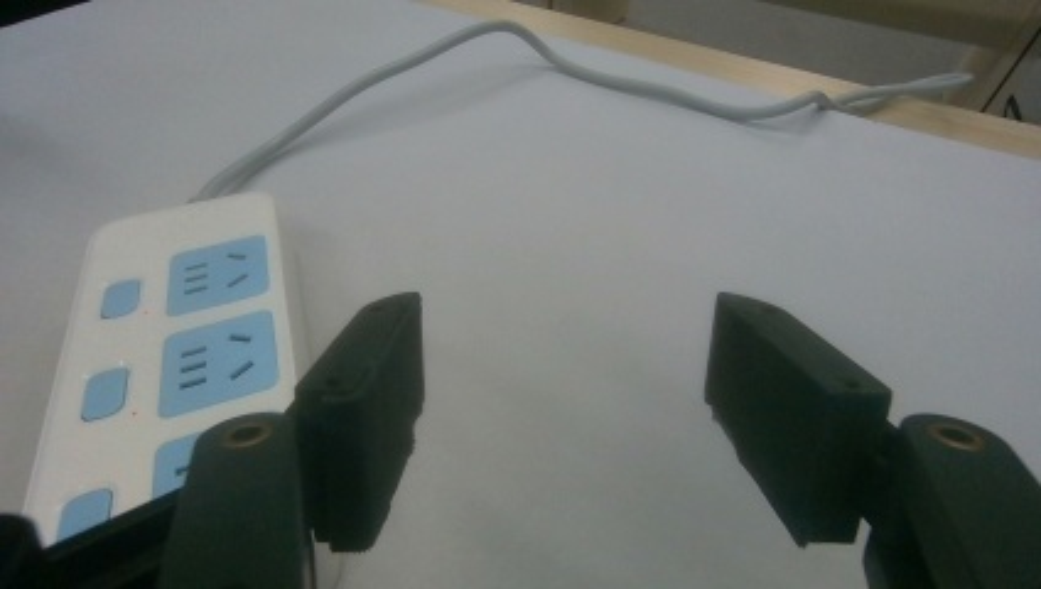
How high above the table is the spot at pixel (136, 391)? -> Its height is 2.9 cm.
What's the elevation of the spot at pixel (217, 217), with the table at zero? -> Its height is 2.9 cm.
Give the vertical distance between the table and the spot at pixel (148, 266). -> Its height is 2.9 cm.
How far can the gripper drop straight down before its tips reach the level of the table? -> The drop is 8.2 cm.
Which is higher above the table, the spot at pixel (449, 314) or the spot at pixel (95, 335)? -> The spot at pixel (95, 335) is higher.
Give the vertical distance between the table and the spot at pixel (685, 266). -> Its height is 0.0 cm.
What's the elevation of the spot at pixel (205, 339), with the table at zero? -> Its height is 3.0 cm.
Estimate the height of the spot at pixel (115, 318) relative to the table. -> It's 2.9 cm up.
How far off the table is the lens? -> It's 16.9 cm up.
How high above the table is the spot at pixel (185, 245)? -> It's 2.9 cm up.
